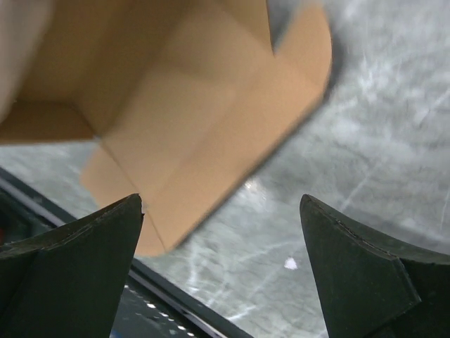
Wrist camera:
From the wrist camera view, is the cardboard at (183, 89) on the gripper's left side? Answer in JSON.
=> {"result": true}
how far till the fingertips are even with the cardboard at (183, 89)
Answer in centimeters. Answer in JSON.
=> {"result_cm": 11.8}
